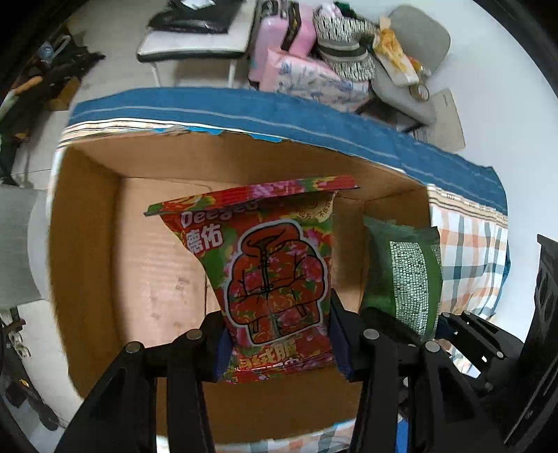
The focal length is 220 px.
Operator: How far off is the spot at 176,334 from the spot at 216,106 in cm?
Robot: 29.2 cm
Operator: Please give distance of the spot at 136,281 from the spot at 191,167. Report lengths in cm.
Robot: 14.6 cm
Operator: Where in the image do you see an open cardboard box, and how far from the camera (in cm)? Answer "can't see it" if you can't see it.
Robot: 105,227, 17.9 cm
